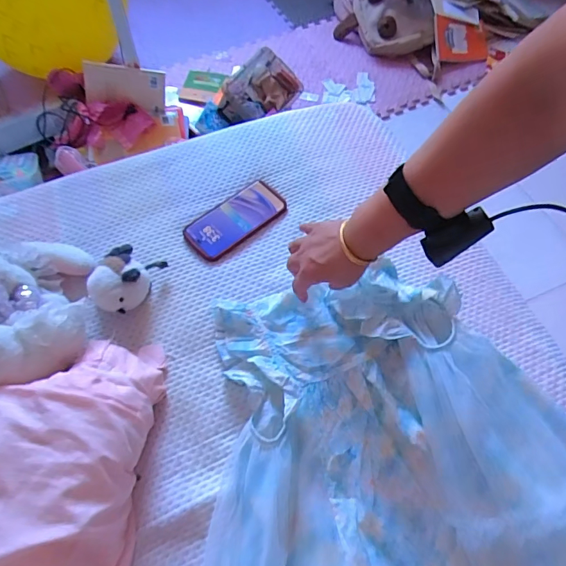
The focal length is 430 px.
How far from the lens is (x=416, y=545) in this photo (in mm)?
477

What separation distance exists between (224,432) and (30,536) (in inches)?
8.86

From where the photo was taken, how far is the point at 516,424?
20.60 inches

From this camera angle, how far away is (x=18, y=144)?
1368 mm

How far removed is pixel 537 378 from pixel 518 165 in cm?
35.2

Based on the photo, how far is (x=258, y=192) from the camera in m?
0.744

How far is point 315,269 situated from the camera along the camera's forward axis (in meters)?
0.513

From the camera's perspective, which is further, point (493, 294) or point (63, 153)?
point (63, 153)

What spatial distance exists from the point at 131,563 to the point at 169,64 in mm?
1902

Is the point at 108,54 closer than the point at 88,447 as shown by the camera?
No

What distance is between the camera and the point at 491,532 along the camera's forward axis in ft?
1.549

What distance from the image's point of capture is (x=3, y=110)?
164.4cm

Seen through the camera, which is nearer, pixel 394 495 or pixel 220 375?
pixel 394 495

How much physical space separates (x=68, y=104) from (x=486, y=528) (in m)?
1.535

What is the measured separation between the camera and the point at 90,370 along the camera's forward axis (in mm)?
527

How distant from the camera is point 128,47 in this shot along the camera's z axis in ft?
4.814

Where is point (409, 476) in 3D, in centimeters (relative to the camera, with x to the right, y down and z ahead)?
(15.0, 23.1, 51.0)

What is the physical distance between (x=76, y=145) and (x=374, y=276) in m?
1.213

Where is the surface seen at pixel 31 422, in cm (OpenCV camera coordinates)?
(-26.5, 14.7, 45.0)

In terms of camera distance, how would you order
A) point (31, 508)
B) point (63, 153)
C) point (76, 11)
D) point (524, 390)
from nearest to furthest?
1. point (31, 508)
2. point (524, 390)
3. point (63, 153)
4. point (76, 11)

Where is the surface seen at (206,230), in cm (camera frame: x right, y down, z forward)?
(-12.5, -8.5, 69.7)

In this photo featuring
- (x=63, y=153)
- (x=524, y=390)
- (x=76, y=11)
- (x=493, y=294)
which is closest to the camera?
(x=524, y=390)

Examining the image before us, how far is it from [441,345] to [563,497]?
208mm
